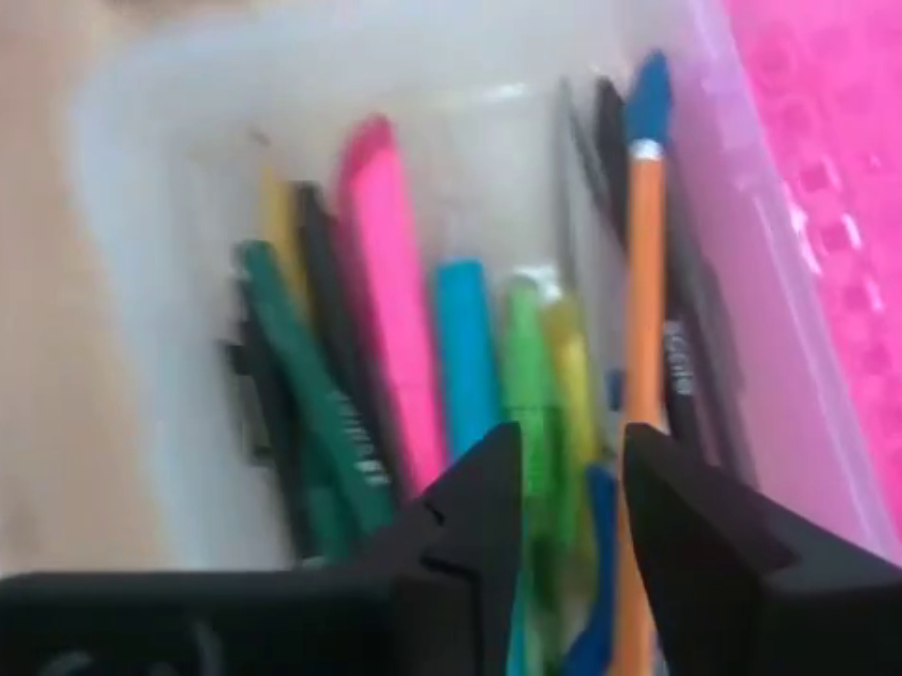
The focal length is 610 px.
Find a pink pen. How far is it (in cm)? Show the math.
Location: (376, 241)
Edges: (357, 312), (426, 302)
Size in pixels = sqrt((426 - 357)**2 + (312 - 302)**2) = 70 px
True size ~ 1.6 cm
Distance = focal length * true size / size in pixels = 610 * 1.6 / 70 = 13.9 cm
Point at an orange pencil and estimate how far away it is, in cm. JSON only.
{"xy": [649, 109], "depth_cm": 14.3}
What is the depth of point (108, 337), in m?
0.143
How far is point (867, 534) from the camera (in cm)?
13.2
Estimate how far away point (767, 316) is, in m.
0.139
